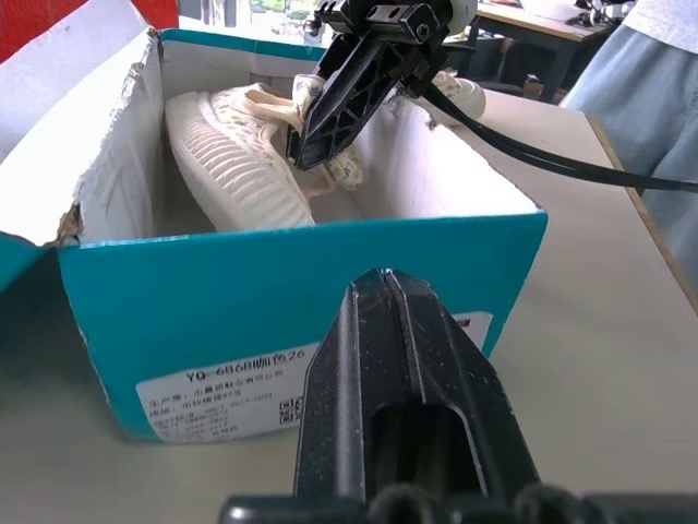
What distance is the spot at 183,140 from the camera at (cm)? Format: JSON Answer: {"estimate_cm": 19}
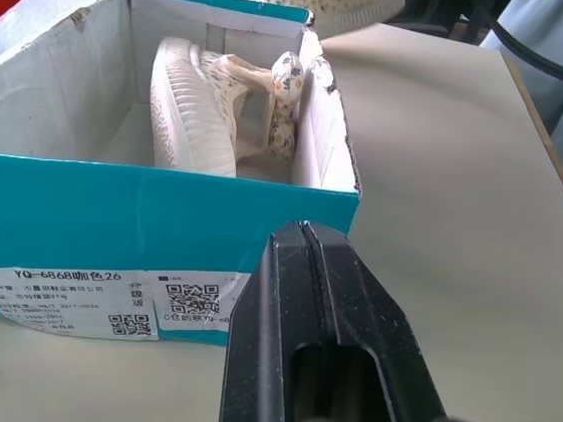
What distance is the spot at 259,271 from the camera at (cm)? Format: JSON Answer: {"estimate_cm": 8}
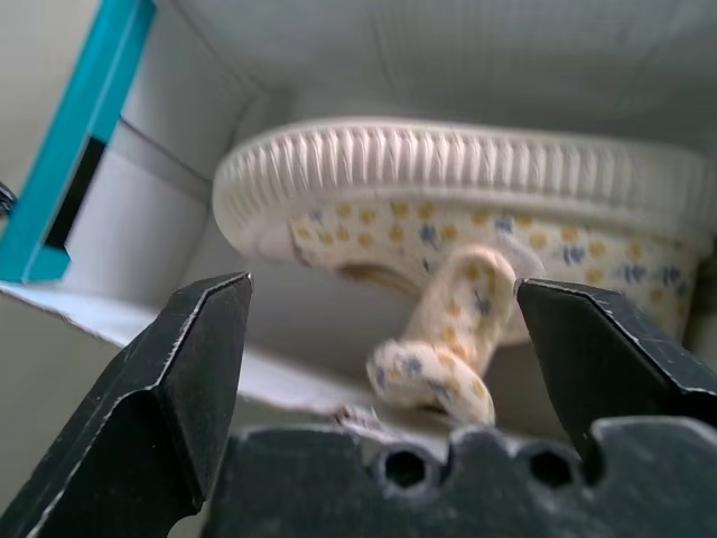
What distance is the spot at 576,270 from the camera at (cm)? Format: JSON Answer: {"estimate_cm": 14}
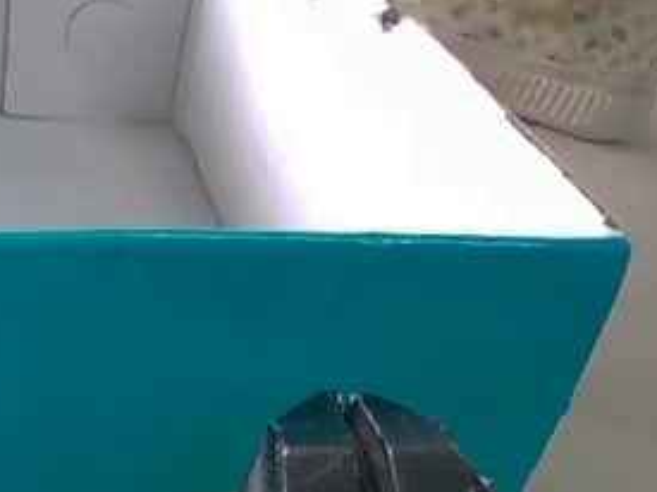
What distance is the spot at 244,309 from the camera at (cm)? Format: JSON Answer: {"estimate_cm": 10}
